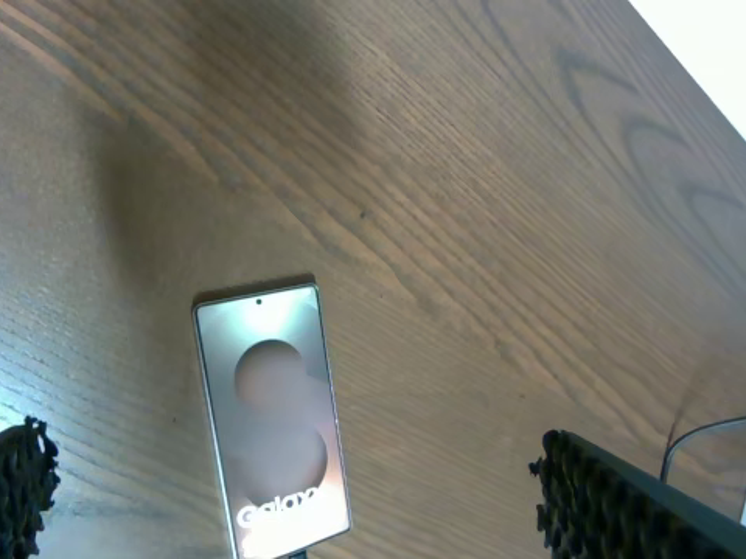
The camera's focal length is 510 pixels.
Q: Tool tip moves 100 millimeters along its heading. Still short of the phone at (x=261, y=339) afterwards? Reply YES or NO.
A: YES
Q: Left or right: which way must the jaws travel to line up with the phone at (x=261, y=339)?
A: Left.
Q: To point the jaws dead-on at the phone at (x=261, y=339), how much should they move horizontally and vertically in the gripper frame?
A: 25 millimeters left and 90 millimeters down.
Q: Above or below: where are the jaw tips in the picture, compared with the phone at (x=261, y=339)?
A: Below.
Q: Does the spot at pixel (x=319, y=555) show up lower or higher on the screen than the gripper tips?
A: Lower.
